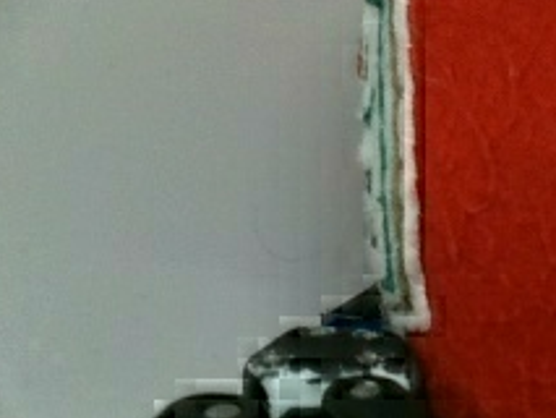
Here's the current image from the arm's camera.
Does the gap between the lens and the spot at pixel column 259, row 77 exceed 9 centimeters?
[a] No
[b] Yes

b

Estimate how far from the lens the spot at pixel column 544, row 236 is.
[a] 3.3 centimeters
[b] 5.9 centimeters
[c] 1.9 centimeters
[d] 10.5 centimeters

d

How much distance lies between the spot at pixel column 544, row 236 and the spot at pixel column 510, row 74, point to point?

2.2 centimeters

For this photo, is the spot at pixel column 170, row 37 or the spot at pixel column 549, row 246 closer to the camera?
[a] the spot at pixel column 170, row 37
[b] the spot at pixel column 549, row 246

b

